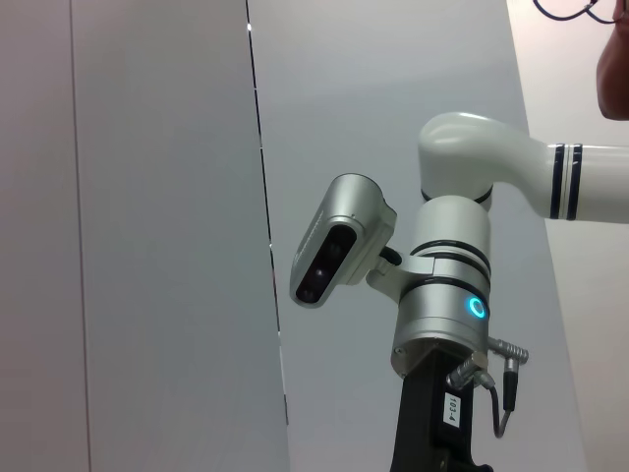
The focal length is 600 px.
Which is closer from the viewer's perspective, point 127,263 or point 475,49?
point 127,263

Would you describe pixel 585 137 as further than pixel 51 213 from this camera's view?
Yes

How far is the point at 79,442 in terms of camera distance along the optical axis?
1.713 ft

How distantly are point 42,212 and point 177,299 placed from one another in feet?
0.70

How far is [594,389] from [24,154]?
1.36 metres

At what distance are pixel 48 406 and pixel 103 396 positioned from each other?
6.9 cm

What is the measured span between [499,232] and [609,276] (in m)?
0.73

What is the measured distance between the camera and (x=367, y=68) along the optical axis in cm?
94.0

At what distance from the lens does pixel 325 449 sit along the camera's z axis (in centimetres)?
91.0

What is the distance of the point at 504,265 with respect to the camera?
854mm

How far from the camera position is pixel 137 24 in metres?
0.71

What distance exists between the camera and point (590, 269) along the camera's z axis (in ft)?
4.73

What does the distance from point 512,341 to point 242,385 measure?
1.248 feet

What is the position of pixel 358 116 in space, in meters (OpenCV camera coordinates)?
(0.079, -0.192, 0.941)

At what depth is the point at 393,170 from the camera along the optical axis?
91.8 centimetres

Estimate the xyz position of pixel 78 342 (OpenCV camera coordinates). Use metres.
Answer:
(-0.206, 0.093, 0.540)

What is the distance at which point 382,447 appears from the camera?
88.4cm

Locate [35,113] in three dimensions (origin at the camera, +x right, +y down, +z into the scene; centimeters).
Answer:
(-24.2, -11.2, 53.8)

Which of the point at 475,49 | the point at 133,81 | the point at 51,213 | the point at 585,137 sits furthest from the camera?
the point at 585,137

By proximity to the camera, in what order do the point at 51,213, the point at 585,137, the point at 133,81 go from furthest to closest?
the point at 585,137 > the point at 133,81 > the point at 51,213

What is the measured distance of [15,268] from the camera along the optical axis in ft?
1.60

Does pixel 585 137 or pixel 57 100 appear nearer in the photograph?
pixel 57 100

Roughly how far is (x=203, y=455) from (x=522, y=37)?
124.4cm
